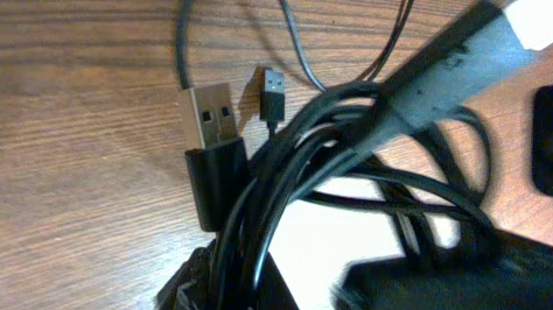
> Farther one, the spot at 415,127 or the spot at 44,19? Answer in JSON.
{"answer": "spot at 44,19"}
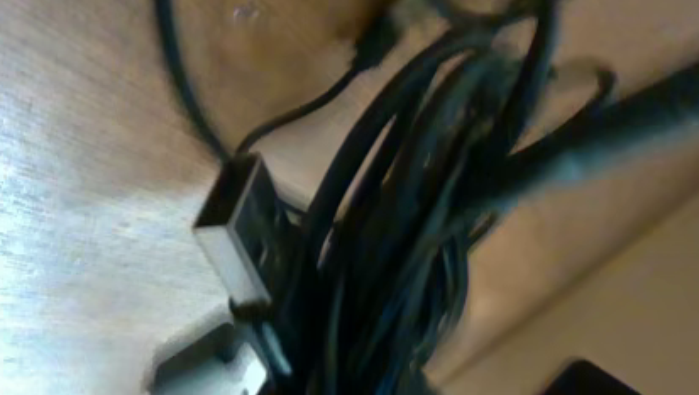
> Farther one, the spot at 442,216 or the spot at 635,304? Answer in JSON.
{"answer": "spot at 635,304"}
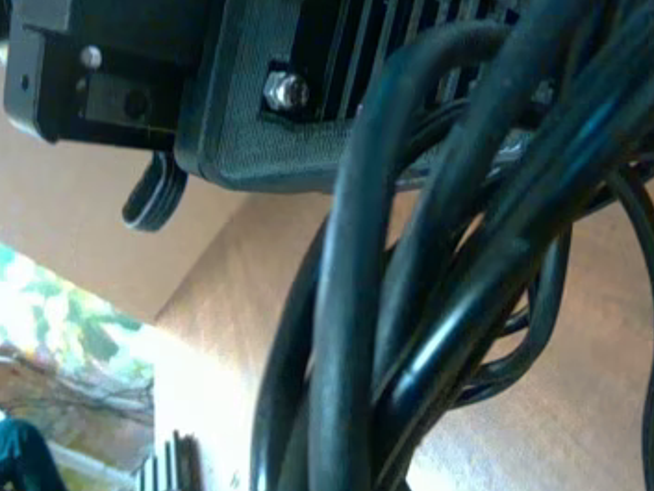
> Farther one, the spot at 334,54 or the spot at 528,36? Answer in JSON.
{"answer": "spot at 334,54"}
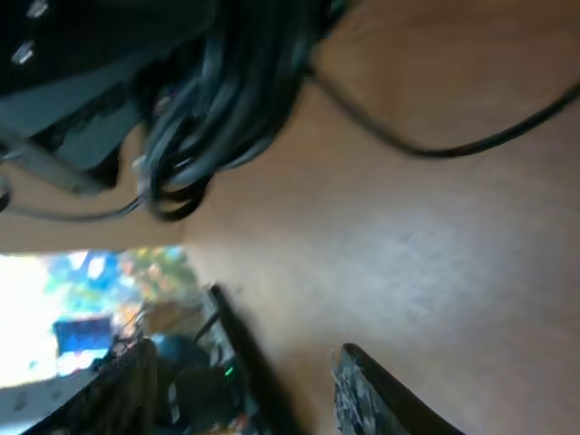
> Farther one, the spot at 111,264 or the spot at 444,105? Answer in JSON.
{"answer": "spot at 111,264"}
